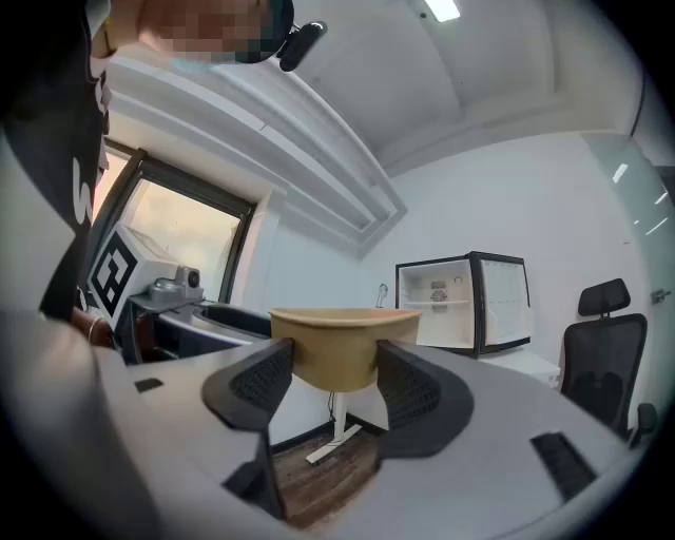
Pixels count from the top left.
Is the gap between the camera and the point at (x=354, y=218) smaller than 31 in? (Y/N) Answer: N
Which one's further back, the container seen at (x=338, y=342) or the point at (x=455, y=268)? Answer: The point at (x=455, y=268)
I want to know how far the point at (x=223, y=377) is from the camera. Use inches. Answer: 1.6 in
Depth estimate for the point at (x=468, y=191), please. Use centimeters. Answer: 99.5 cm
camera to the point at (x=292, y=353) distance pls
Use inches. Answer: 3.6 in
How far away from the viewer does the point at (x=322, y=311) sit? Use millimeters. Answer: 160 mm
